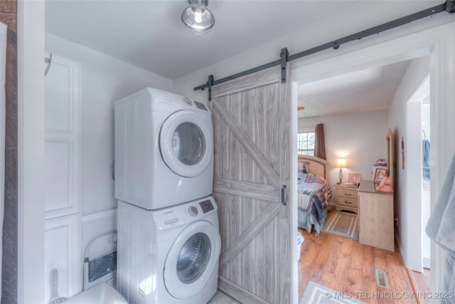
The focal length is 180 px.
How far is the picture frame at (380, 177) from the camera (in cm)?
334.3
